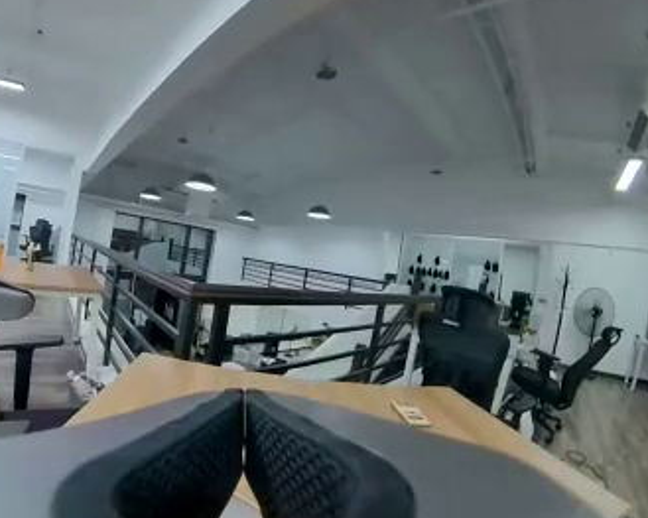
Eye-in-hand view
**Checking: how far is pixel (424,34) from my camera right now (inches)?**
About 99.0 in.

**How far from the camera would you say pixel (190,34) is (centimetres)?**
136.2 cm.

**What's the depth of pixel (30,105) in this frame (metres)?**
The camera is 2.753 m from pixel (30,105).

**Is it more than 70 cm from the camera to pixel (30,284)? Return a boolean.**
True

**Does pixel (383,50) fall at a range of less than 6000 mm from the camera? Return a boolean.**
True

